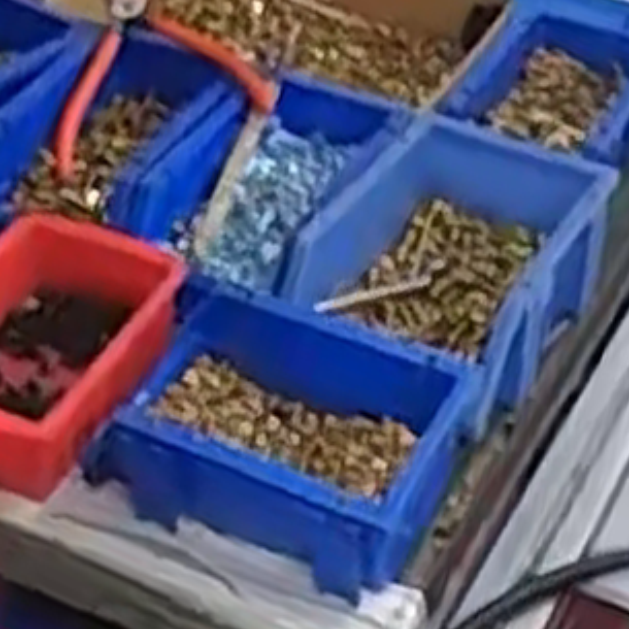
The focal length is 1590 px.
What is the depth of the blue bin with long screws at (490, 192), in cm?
84.4
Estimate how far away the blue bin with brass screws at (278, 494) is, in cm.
74.9
